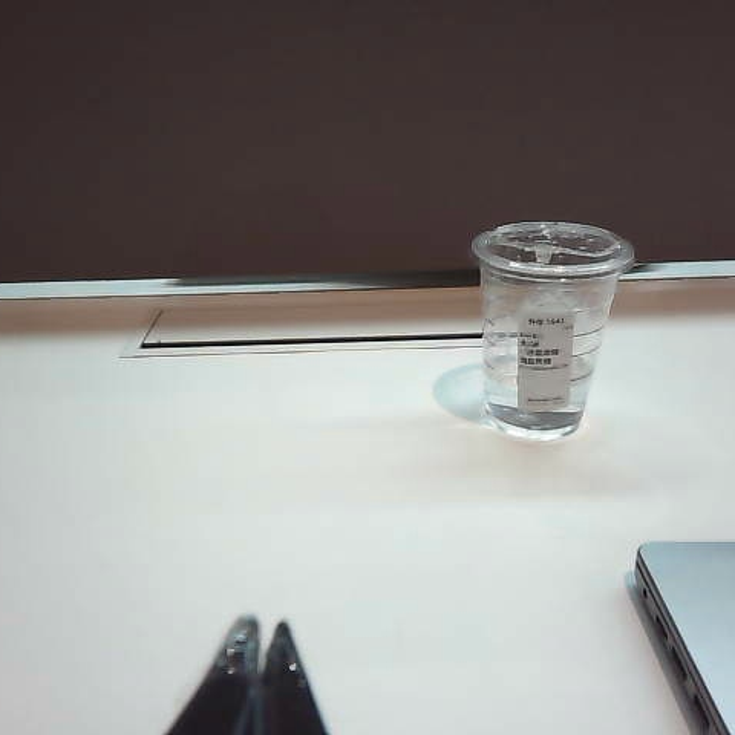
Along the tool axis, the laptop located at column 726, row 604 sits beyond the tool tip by 6 in.
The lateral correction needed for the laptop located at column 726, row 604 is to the right.
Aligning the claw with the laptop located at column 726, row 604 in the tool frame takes 7 in right and 6 in down.
